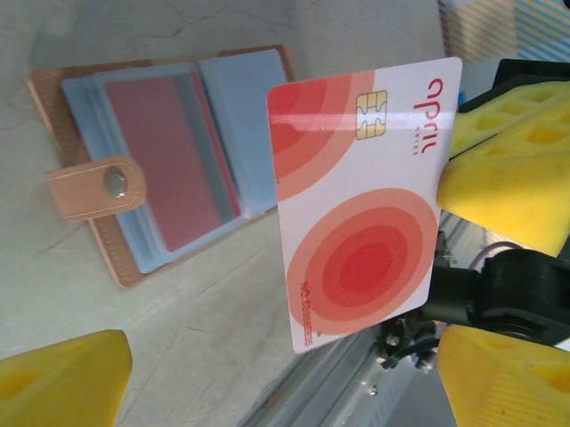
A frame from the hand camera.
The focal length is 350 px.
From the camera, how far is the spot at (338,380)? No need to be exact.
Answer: 31 centimetres
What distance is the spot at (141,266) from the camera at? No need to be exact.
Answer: 17 centimetres
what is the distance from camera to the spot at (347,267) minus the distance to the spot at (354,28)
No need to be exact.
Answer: -22 centimetres
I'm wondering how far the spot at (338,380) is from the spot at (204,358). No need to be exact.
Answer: 15 centimetres
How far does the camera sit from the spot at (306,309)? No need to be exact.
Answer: 11 centimetres
